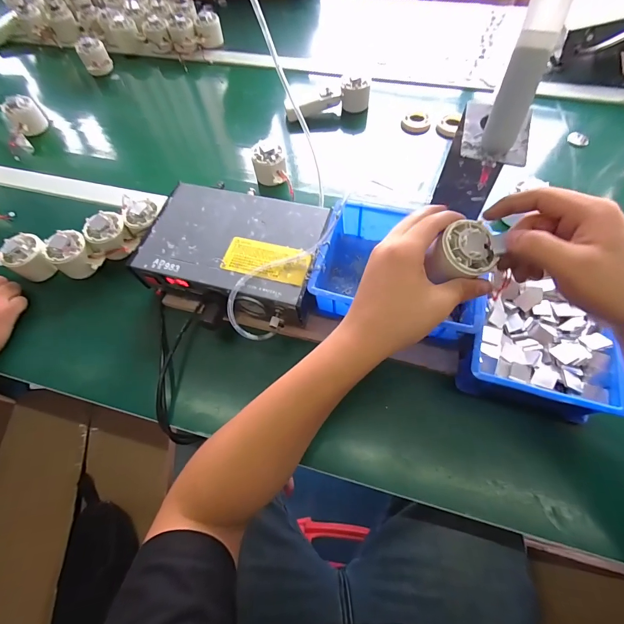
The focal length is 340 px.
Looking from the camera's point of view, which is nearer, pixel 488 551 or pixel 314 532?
pixel 488 551

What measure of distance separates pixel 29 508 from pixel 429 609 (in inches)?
35.36

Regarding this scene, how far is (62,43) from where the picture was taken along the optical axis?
29.06 inches

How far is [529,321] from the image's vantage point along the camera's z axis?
409 mm

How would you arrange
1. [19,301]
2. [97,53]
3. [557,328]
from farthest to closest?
[97,53] > [19,301] > [557,328]

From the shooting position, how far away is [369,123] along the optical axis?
67.3 cm

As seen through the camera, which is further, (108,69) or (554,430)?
(108,69)

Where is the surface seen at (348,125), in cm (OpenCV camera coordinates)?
(7.3, -37.1, 67.1)

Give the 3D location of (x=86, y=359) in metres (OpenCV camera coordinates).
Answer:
(-0.357, 0.075, 0.536)

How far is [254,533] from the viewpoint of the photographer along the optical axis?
459 mm

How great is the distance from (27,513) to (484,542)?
0.972 meters

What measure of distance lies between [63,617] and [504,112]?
38.46 inches

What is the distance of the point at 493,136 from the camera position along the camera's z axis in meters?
0.266

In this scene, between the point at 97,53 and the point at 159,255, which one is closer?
the point at 159,255

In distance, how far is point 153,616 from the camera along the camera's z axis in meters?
0.245

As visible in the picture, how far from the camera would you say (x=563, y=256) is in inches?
10.09

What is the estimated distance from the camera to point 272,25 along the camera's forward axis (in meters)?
0.791

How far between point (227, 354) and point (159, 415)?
0.113 meters

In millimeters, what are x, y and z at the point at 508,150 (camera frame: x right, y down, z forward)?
(156, -128, 269)

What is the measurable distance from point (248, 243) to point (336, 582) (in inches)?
18.60

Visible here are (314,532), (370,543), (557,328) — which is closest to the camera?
(557,328)

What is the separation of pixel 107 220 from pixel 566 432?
25.79 inches

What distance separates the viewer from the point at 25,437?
0.785m
